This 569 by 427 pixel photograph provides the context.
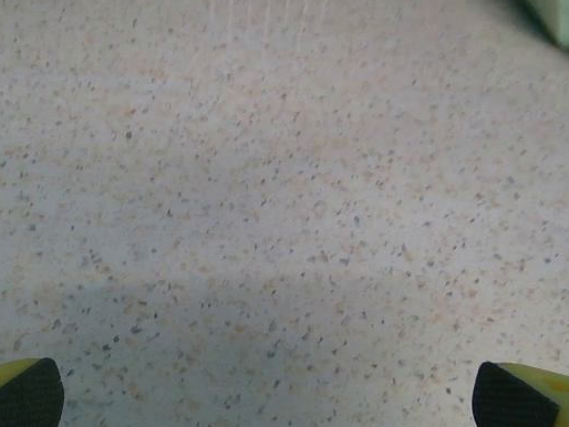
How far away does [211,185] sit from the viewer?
21.3cm

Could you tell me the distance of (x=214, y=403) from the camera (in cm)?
15.2

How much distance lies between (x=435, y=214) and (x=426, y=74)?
0.124 metres

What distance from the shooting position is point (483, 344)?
182 millimetres

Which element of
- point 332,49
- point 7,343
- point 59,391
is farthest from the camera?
point 332,49

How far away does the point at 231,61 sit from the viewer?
279mm

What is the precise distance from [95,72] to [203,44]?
0.073 metres

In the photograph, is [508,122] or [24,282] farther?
[508,122]

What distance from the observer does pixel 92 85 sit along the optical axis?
0.246 meters

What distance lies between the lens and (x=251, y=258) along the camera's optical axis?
19.1 cm

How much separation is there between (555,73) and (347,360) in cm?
28.1

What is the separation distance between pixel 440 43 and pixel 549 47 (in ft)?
0.304

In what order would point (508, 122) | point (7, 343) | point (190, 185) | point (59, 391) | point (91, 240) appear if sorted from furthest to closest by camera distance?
point (508, 122)
point (190, 185)
point (91, 240)
point (7, 343)
point (59, 391)

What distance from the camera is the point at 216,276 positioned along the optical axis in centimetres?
18.3

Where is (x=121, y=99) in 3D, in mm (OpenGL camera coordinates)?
(-93, 65, -243)

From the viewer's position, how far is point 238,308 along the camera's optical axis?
176mm

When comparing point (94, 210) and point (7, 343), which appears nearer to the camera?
point (7, 343)

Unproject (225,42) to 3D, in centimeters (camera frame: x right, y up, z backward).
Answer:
(-4.0, 11.5, -29.1)

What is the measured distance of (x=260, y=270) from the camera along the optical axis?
7.41 inches

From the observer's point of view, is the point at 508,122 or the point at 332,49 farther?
the point at 332,49

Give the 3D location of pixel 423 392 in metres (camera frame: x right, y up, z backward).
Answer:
(0.053, -0.069, -0.166)

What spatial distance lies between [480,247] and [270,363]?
120 millimetres
